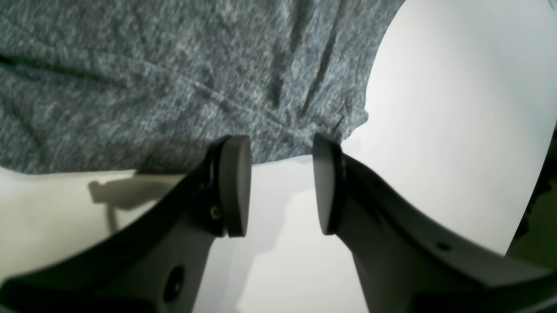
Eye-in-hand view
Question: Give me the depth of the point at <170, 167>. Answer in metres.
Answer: It's about 0.141 metres away.

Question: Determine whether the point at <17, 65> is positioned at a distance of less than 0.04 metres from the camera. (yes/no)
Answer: No

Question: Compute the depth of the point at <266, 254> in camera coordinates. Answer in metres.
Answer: Roughly 0.197 metres.

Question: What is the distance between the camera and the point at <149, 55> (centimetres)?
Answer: 12.6 centimetres from the camera.

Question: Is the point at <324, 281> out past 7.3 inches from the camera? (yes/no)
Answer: Yes

